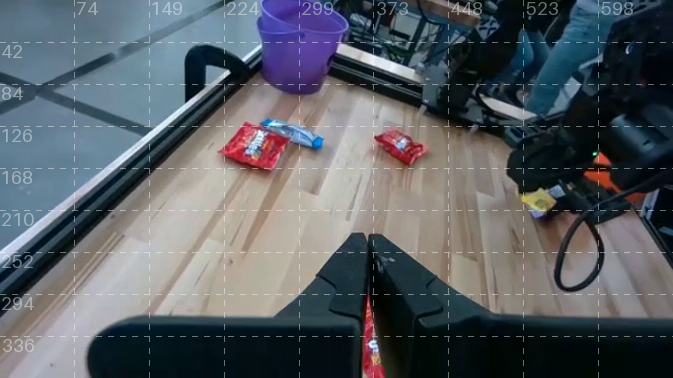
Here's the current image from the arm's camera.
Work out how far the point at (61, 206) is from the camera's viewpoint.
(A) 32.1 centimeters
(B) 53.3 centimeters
A
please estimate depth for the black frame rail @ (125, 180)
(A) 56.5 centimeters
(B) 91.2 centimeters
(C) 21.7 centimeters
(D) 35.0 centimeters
D
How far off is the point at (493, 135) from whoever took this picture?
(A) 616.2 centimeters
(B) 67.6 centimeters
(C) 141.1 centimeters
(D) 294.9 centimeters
B
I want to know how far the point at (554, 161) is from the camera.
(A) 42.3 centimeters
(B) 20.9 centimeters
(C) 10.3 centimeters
A
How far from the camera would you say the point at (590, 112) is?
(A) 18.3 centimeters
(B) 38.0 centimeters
B
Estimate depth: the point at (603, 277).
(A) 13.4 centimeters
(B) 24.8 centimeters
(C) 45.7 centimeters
C
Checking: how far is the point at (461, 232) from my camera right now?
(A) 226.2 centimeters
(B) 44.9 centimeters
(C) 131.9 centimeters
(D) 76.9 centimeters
B
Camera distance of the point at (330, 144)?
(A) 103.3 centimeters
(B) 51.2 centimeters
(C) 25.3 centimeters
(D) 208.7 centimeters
B
